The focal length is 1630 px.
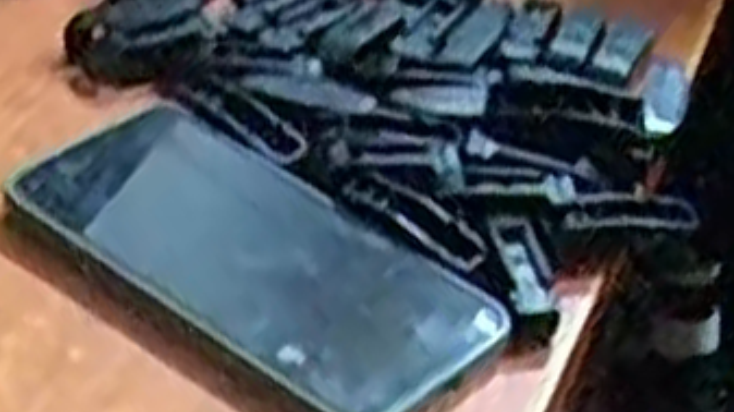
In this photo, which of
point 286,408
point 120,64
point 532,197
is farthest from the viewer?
point 120,64

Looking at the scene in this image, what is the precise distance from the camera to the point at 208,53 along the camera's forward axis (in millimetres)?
612

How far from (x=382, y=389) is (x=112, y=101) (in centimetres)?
18.1

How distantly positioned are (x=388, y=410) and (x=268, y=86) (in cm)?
16.0

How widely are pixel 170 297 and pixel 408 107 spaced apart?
0.131 meters

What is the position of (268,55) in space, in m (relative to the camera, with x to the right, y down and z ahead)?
(-0.036, -0.056, 0.617)

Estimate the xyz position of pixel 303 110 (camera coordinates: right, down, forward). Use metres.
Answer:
(-0.023, -0.034, 0.595)

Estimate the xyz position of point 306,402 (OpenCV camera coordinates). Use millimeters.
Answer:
(-18, 58, 485)

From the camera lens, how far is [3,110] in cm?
61.0

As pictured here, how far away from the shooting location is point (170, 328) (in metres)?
0.511

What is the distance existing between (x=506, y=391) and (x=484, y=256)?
5.3 cm

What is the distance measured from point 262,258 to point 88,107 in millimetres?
123

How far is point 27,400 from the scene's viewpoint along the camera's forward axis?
487 mm

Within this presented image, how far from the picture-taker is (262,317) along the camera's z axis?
50.4cm

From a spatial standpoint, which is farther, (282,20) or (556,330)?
(282,20)

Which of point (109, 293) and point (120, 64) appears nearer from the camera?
point (109, 293)

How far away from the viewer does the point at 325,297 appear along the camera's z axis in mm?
511

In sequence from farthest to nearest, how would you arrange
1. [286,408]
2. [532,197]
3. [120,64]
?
[120,64], [532,197], [286,408]

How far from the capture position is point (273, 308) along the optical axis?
1.660 ft

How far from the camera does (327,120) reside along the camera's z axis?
1.939 ft

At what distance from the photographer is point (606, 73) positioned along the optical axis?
0.632 meters

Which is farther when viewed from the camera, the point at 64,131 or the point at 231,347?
the point at 64,131

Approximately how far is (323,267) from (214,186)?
0.050m
